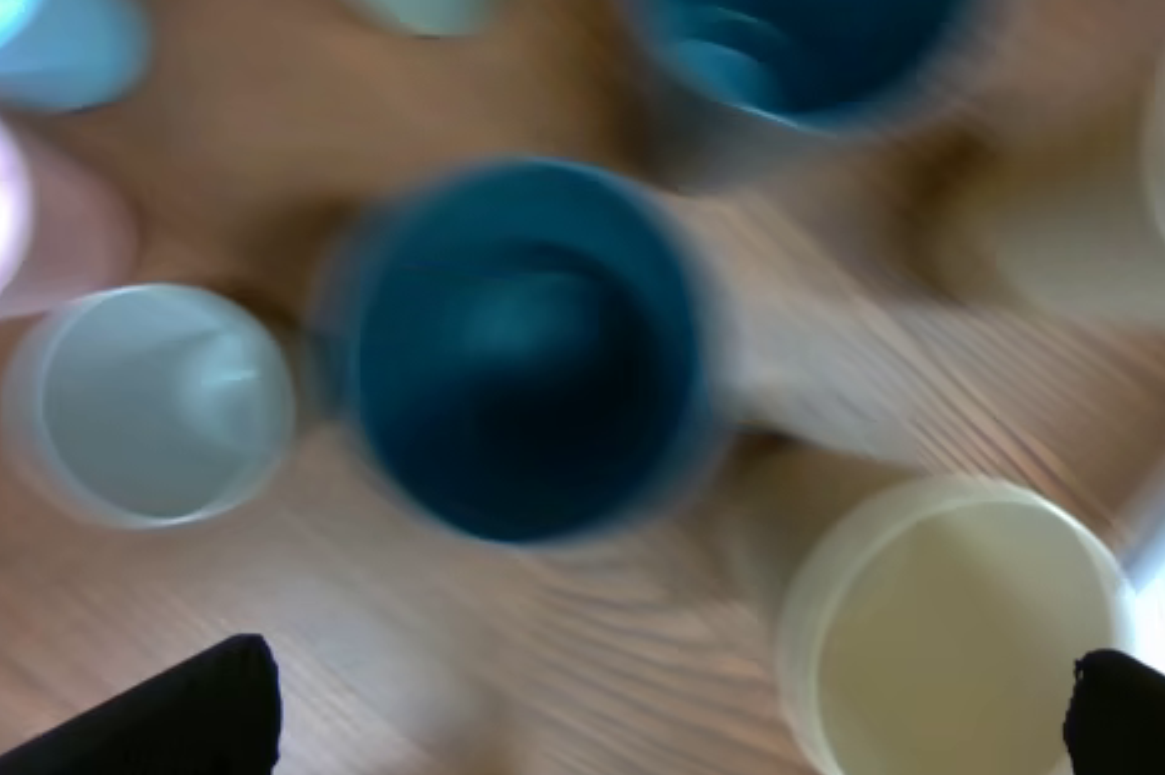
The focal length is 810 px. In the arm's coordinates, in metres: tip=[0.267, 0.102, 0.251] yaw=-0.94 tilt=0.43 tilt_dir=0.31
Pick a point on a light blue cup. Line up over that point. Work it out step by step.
Light blue cup: pixel (13, 16)
Where the gripper would land: (621, 518)
Error right in the image ≈ -0.178 m
Error up in the image ≈ 0.138 m
Image right, in the arm's axes = (cos(yaw), sin(yaw)) = (cos(-0.94), sin(-0.94)) = (0.590, -0.808)
Image up, in the arm's axes = (-sin(yaw), cos(yaw)) = (0.808, 0.590)
Move = error right × image right + error up × image up = -0.178 × (0.590, -0.808) + 0.138 × (0.808, 0.590) = (0.006, 0.225) m
New position = tip + move = (0.267, 0.102) + (0.006, 0.225) = (0.273, 0.327) m
Length of the move = √(0.006² + 0.225²) = 0.225 m
Lined up before the move (within 0.02 m)? 0.225 ≥ 0.02, so no
